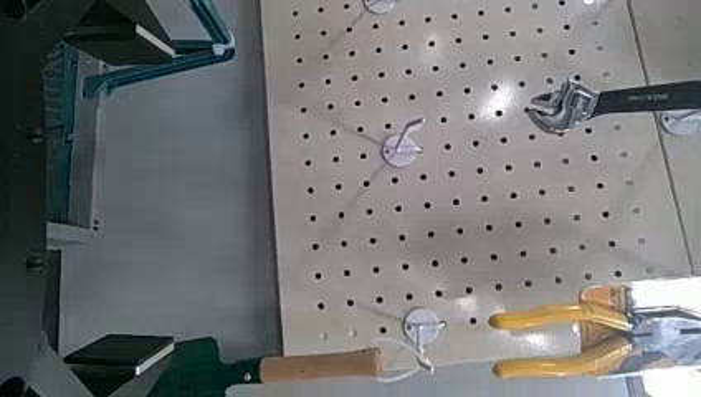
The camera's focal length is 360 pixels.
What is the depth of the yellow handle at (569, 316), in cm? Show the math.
Real span ≈ 9.9 cm
Endpoints: (491, 316), (627, 317)
Apparent span = √((627 - 491)² + (317 - 316)²) = 136 px
Distance = focal length × real span / apparent span = 360 × 9.9 / 136 = 26.2 cm
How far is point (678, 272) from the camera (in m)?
0.338
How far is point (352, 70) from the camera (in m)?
0.385
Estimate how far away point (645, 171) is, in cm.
35.2
